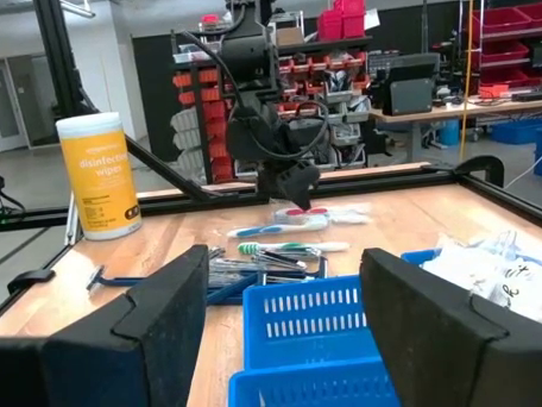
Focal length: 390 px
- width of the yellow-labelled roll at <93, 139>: 10.2 centimeters
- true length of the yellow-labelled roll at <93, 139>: 21.1 centimeters
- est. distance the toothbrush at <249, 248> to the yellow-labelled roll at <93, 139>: 31.1 centimeters
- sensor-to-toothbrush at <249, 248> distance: 55.8 centimeters
